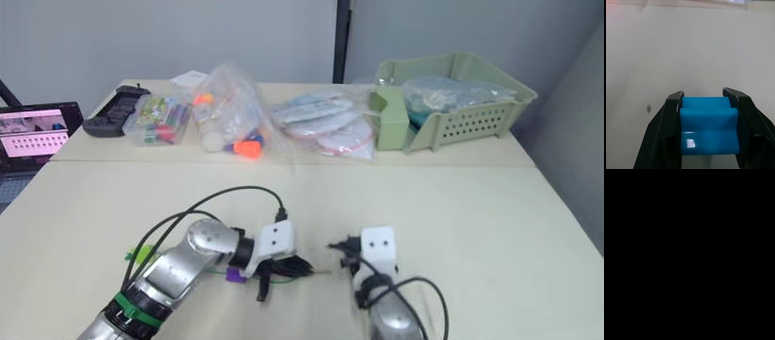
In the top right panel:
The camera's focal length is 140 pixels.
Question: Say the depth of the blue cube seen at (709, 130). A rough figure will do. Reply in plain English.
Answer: The camera depth at the blue cube seen at (709, 130) is 3 in.

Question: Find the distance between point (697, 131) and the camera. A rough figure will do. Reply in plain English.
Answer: Point (697, 131) has a depth from the camera of 3 in.

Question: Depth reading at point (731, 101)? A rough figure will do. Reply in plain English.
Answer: Point (731, 101) sits 3 in from the camera.

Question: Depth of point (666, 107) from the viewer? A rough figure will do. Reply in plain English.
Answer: The distance from the camera to point (666, 107) is 3 in.

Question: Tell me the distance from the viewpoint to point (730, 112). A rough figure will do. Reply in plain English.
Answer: Point (730, 112) appears at a camera distance of 3 in.

